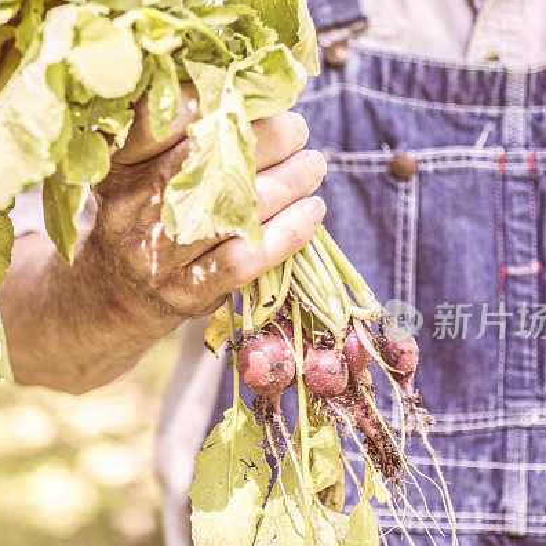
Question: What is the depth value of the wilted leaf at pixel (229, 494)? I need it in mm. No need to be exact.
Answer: It's 664 mm away.

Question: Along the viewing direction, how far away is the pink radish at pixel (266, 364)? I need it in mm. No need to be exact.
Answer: Its depth is about 665 mm.

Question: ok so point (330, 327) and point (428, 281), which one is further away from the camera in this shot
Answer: I think point (428, 281).

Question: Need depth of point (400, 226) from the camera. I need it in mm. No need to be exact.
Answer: Somewhere near 825 mm.

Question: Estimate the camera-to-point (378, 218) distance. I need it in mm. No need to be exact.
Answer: About 829 mm from the camera.

